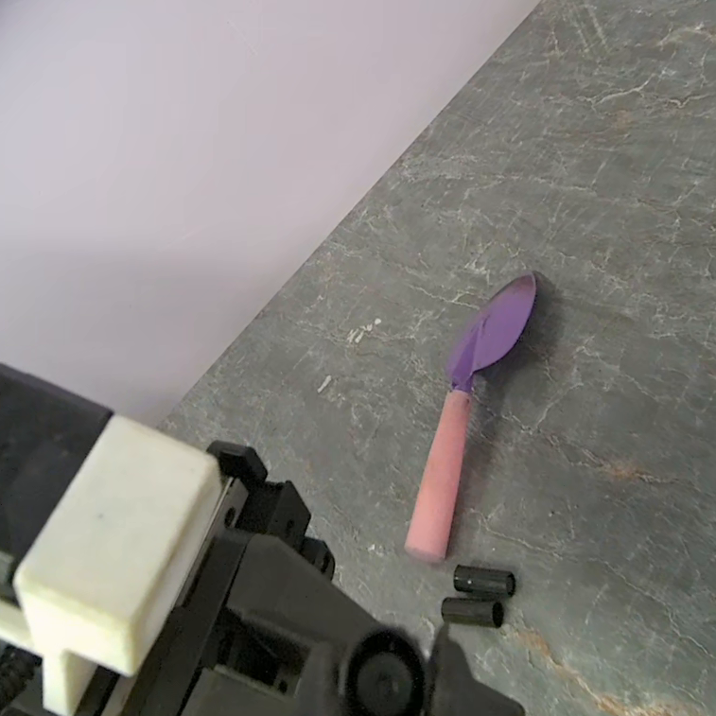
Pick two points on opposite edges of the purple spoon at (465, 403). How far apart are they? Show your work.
True size ≈ 19.4 cm
Opposite edges: (412, 554), (508, 282)
Size in the image = sqrt((508 - 412)^2 + (554 - 282)^2) = 288 px
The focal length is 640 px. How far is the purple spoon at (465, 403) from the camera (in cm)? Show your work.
Depth = focal length * true size / size in the image = 640 * 19.4 / 288 = 43.1 cm
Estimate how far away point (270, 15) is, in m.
0.600
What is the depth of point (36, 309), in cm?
61.7
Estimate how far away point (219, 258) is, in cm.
66.8
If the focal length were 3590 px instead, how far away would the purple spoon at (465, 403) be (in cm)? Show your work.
Depth = focal length * true size / size in the image = 3590 * 19.4 / 288 = 241.8 cm
